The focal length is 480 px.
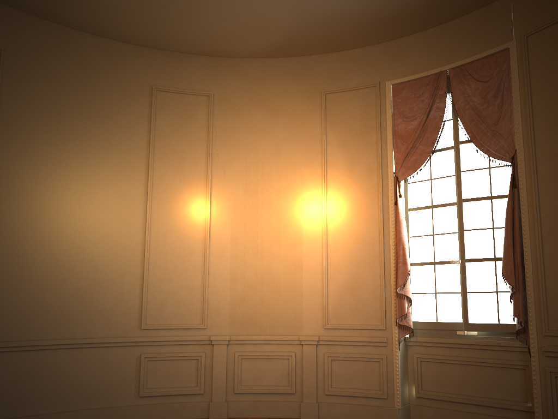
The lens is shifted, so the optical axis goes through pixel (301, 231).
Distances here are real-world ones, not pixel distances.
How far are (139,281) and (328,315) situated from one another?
213 cm

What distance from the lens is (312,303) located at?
216 inches

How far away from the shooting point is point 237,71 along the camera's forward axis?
5970 millimetres

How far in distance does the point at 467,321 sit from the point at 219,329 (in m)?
2.68

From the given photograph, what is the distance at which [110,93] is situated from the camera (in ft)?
18.0

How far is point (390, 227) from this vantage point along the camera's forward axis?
5.31 metres

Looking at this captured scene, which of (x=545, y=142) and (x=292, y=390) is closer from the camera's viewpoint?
(x=545, y=142)

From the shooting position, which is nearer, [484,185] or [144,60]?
[484,185]

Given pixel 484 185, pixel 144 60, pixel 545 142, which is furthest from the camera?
pixel 144 60

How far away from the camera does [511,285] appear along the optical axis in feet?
14.4

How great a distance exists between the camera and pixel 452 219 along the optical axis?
5167 millimetres

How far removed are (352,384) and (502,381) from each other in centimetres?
152

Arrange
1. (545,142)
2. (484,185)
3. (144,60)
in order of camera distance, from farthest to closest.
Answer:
(144,60)
(484,185)
(545,142)

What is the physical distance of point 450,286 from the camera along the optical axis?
509cm

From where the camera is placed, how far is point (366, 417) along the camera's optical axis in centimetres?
511

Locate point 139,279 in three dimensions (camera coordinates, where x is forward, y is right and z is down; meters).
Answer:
(5.36, -1.80, 0.52)

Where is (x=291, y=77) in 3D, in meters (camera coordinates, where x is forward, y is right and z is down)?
(5.94, -0.12, -1.90)

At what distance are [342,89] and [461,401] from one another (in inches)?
145

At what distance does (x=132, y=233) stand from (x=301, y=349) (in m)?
2.30

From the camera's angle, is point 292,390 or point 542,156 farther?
point 292,390

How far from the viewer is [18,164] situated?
16.0ft

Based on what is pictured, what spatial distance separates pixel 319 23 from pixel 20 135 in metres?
3.33

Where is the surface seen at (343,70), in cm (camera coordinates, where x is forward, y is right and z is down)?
(580, 50, -194)
